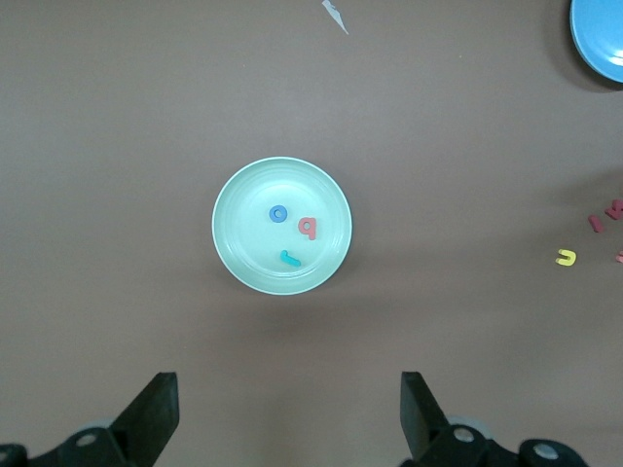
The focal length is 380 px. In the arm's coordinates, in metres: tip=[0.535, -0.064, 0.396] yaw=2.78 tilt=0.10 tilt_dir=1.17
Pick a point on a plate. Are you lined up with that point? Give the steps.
Plate: at (282, 223)
Spot straight below the gripper: (308, 230)
Offset right in the image ≈ -0.037 m
Offset up in the image ≈ 0.011 m
Image right, in the arm's axes = (cos(yaw), sin(yaw)) = (cos(2.78), sin(2.78)) = (-0.935, 0.354)
Image up, in the arm's axes = (-sin(yaw), cos(yaw)) = (-0.354, -0.935)
Move = offset right * image right + offset up * image up = -0.037 * (-0.935, 0.354) + 0.011 * (-0.354, -0.935) = (0.031, -0.023) m
New position = tip + move = (0.535, -0.064) + (0.031, -0.023) = (0.566, -0.087) m
Distance to move = sqrt(0.031^2 + (-0.023)^2) = 0.039 m
Lined up (within 0.02 m)? 0.039 >= 0.02, so no
